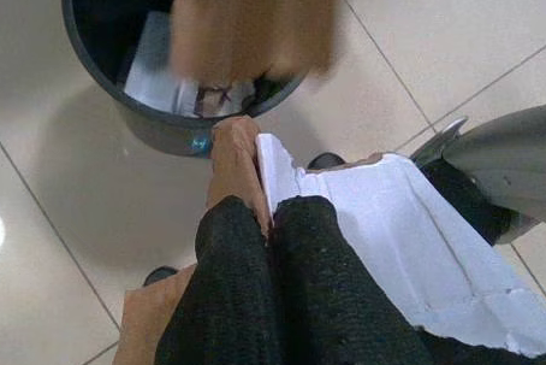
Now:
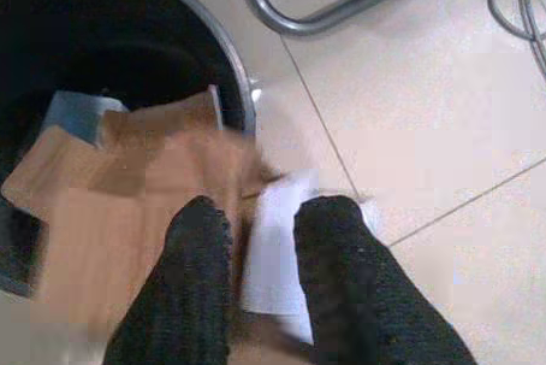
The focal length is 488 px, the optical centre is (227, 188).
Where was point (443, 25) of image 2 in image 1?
out of view
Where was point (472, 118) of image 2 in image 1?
[494, 5]
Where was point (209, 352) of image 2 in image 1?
on the gripper
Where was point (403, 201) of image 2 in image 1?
[443, 83]
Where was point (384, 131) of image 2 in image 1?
[417, 26]
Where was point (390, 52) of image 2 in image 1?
out of view
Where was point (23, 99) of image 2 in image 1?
[123, 28]
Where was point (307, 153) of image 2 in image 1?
[354, 52]
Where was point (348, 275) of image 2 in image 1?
on the gripper
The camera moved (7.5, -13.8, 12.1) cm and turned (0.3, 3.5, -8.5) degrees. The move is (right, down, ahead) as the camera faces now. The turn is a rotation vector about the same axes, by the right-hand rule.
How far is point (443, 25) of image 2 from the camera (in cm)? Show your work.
In image 1: out of view, so can't triangulate
Depth ≈ 73.7 cm
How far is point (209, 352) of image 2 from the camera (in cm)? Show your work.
In image 1: it moves with the camera, so can't triangulate
Depth ≈ 6.2 cm
